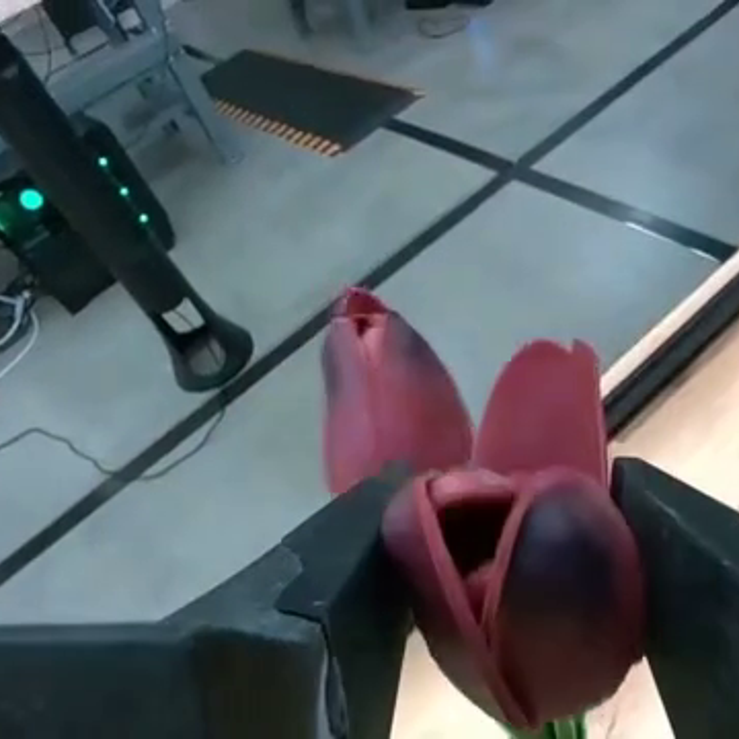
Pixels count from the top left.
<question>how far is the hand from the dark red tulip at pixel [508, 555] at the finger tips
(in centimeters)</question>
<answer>3 centimetres</answer>
